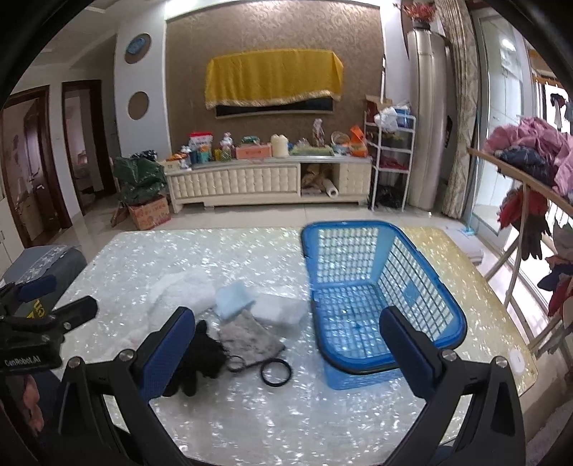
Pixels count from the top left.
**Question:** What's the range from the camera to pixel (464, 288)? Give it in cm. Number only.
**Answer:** 36.5

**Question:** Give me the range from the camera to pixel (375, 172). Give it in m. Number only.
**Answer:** 1.532

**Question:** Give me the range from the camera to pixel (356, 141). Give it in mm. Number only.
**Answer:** 1447

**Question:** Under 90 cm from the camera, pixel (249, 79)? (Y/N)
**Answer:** N

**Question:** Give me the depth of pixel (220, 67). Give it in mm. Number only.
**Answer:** 1322

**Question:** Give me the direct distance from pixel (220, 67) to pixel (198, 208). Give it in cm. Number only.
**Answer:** 126.6

